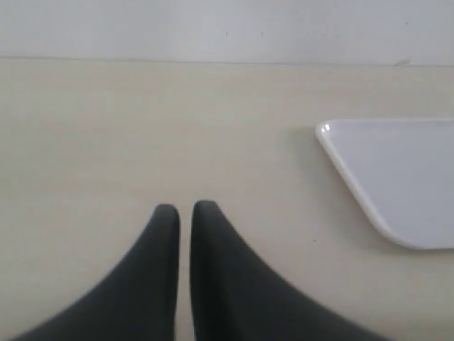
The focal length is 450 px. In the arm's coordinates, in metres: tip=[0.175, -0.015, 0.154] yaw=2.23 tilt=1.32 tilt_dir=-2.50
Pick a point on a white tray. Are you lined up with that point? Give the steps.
White tray: pixel (411, 170)
Where the gripper would land, going straight down: below the image
Offset right in the image ≈ 0.234 m
Offset up in the image ≈ 0.273 m
Image right, in the arm's axes = (cos(yaw), sin(yaw)) = (cos(2.23), sin(2.23)) = (-0.612, 0.790)
Image up, in the arm's axes = (-sin(yaw), cos(yaw)) = (-0.790, -0.612)
Move = offset right × image right + offset up × image up = 0.234 × (-0.612, 0.790) + 0.273 × (-0.790, -0.612) = (-0.359, 0.018) m
Target = tip + move = (0.175, -0.015) + (-0.359, 0.018) = (-0.184, 0.003) m
Distance to move = √((-0.359)² + 0.018²) = 0.359 m
Lined up (within 0.02 m)? 0.359 ≥ 0.02, so no
